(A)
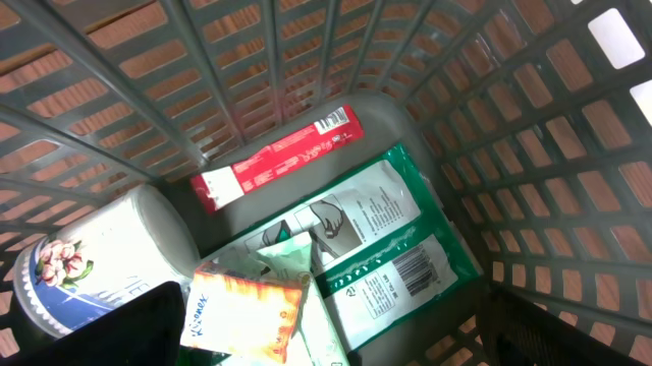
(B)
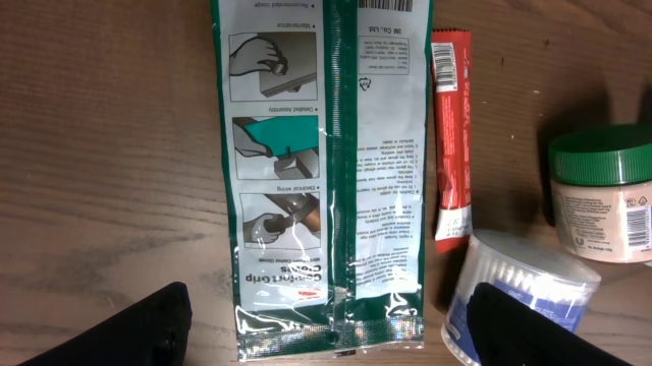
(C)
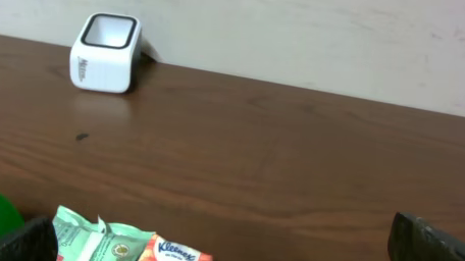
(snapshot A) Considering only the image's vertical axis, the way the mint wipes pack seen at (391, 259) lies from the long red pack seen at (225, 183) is down.
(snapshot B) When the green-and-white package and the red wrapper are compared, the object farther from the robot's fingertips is the red wrapper.
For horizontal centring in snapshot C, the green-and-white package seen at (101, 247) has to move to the right.
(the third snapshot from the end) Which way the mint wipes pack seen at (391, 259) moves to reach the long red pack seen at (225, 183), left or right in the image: left.
